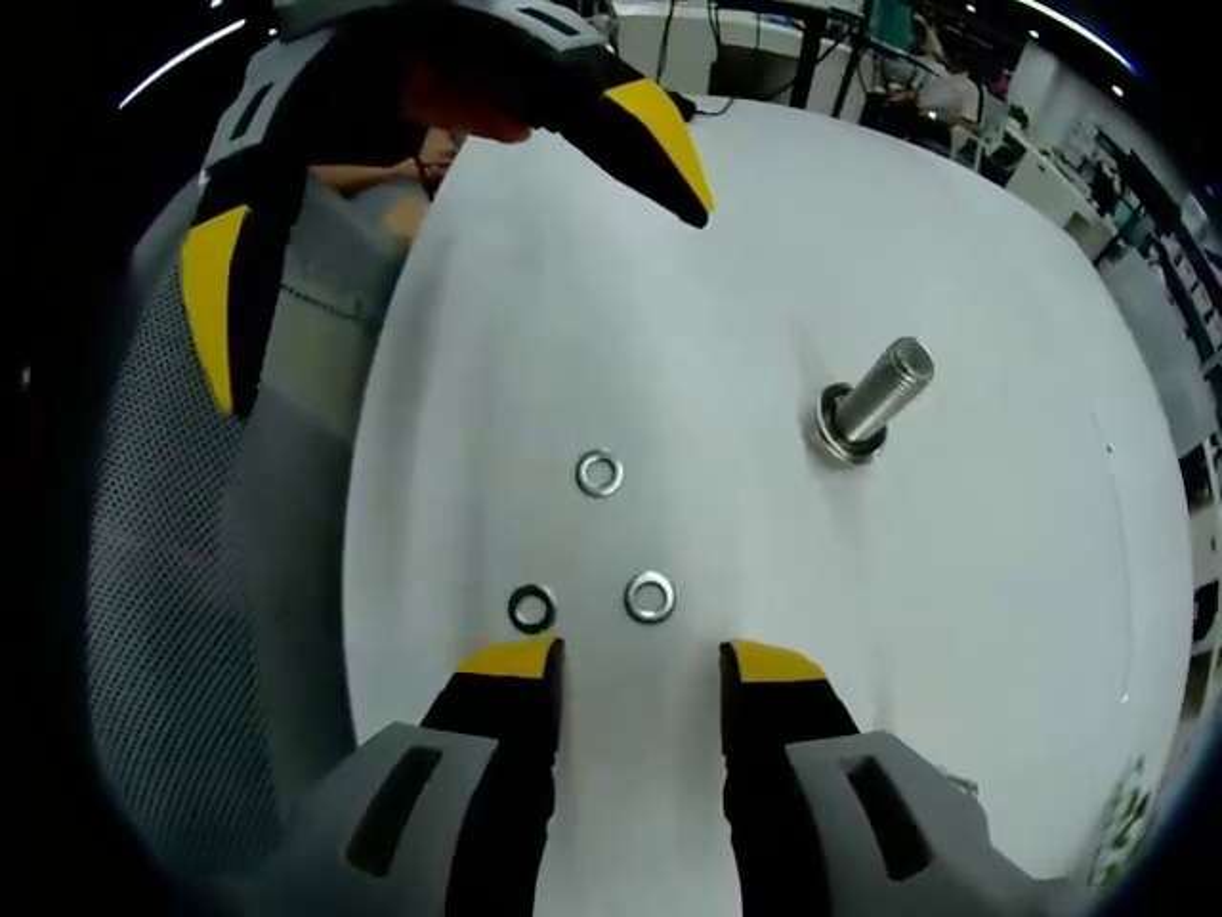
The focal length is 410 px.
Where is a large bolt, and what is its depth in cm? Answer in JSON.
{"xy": [850, 415], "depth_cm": 14.0}
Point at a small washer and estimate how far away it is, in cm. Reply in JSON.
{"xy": [652, 616], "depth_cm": 14.3}
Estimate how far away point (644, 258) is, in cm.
20.6
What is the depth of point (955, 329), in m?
0.195
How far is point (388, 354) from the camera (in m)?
0.189
